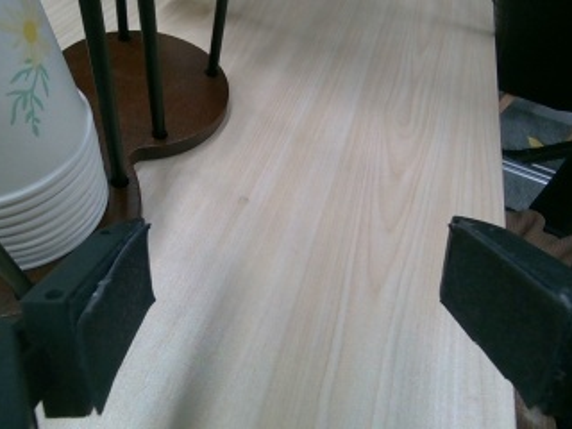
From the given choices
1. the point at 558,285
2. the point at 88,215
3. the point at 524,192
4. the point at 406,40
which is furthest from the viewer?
the point at 524,192

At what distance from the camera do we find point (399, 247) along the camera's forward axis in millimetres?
214

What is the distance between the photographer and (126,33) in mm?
242

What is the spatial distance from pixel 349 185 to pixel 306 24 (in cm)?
17.0

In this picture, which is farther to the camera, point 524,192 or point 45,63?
point 524,192

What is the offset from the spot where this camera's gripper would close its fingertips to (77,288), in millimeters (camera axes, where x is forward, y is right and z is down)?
(-49, -38, 5)

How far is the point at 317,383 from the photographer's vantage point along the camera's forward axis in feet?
0.54

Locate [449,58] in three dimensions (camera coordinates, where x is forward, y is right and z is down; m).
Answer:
(0.341, 0.139, -0.134)

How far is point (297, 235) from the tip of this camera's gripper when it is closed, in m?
0.09

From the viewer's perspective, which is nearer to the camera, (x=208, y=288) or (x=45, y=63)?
(x=45, y=63)

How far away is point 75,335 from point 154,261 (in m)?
0.12

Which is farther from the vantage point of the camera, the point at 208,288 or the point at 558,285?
the point at 208,288

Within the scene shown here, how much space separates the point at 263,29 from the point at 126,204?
20.0 centimetres

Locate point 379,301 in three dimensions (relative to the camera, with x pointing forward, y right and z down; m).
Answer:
(0.193, 0.045, 0.042)

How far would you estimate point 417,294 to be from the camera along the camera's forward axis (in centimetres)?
20.0

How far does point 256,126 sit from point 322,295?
0.12 m

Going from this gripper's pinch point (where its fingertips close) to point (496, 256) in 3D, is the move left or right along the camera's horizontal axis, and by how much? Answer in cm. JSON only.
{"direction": "right", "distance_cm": 4.0}

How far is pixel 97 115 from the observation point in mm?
205

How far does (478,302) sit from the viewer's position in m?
0.09

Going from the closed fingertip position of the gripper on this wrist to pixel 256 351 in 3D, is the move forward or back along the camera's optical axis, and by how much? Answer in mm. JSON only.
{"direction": "forward", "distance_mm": 52}

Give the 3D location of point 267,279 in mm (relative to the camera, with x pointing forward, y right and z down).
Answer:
(186, -9, 31)

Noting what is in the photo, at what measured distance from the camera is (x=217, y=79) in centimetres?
24.4

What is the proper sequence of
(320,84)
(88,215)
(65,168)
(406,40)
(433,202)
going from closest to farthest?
(65,168), (88,215), (433,202), (320,84), (406,40)

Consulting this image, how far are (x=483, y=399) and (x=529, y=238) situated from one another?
0.20 metres

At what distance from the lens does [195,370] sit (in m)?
0.15

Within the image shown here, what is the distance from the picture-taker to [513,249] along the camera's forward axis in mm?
80

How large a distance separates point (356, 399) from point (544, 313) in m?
0.12
